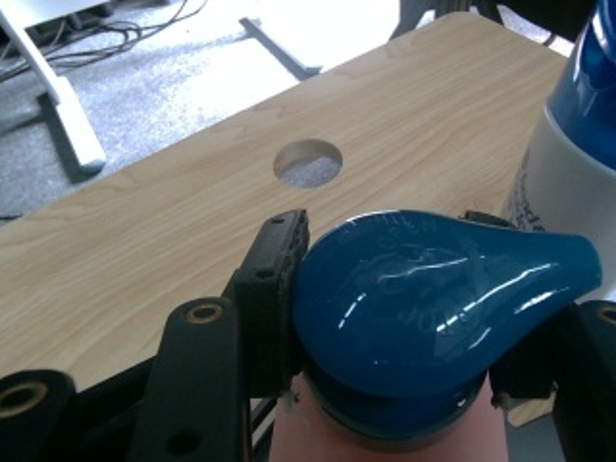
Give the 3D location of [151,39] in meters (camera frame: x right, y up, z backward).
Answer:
(-0.592, 0.729, -1.644)

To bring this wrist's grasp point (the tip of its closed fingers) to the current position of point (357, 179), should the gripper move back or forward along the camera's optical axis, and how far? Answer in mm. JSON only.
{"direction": "forward", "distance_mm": 177}

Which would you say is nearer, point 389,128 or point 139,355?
point 139,355

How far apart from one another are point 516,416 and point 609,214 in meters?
0.137

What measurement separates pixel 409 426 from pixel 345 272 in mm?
32

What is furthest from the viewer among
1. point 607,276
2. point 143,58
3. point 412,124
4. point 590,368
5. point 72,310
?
point 143,58

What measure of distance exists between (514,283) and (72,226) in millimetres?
297

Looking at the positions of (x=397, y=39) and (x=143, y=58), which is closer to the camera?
(x=397, y=39)

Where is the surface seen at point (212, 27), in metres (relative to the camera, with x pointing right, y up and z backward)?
(-0.363, 0.782, -1.644)

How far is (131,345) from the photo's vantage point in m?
0.236

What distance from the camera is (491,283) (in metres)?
0.070

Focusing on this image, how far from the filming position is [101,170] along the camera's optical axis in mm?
1238

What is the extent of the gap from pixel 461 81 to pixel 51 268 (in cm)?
33.0

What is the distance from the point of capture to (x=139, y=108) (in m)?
1.385

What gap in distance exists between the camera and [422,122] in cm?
31.6

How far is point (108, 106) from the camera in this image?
1.407 meters

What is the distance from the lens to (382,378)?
68mm

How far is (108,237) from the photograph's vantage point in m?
0.284

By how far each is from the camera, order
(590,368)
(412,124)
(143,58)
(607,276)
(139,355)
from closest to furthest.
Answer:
1. (590,368)
2. (607,276)
3. (139,355)
4. (412,124)
5. (143,58)

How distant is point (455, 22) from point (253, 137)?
0.778ft

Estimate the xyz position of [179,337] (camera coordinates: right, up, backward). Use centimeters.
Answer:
(-2.0, -1.7, -6.9)

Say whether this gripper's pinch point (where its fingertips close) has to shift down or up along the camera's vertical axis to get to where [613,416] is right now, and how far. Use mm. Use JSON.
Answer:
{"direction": "down", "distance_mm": 17}

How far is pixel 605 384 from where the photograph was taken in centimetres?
5.4

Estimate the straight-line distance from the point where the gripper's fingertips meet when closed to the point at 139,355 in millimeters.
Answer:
173

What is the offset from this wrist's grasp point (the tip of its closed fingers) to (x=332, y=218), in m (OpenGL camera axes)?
(-0.004, 0.016, -0.159)

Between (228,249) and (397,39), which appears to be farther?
(397,39)

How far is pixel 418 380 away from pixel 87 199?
30.1 centimetres
